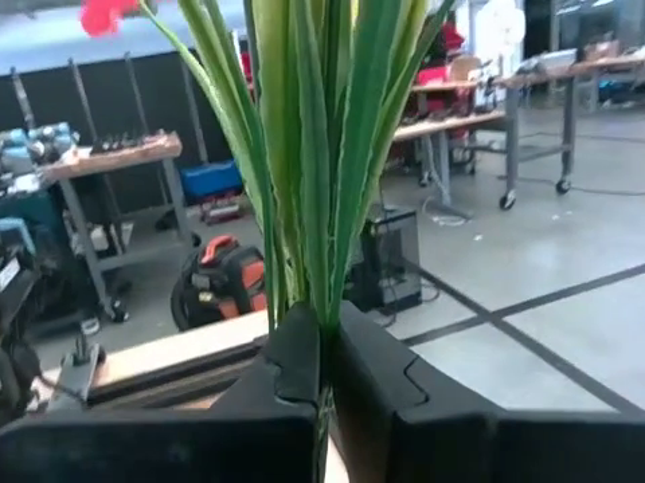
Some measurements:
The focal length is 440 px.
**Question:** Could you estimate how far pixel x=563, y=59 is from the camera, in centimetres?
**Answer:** 332

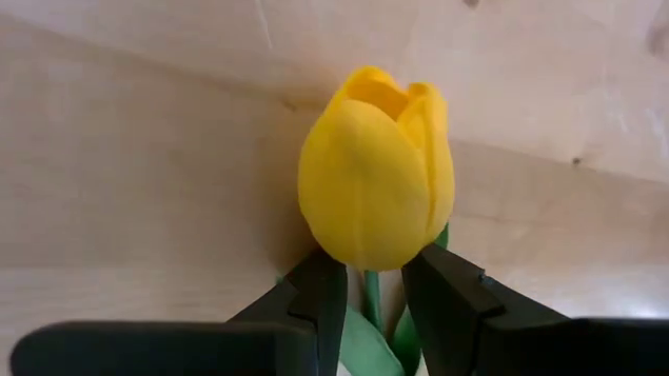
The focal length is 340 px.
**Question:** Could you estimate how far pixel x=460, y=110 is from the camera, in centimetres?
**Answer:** 10

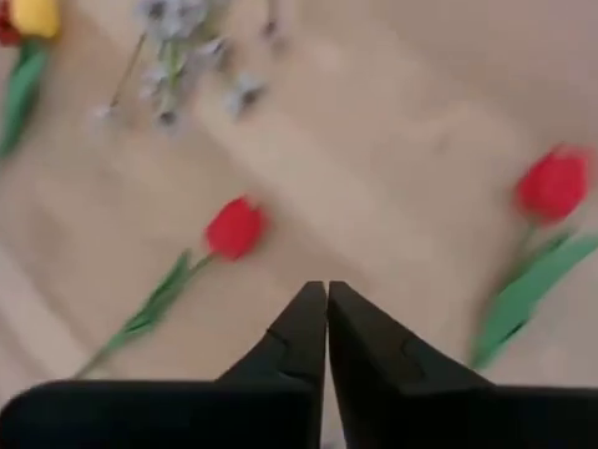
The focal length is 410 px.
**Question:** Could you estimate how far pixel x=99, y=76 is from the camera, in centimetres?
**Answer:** 33

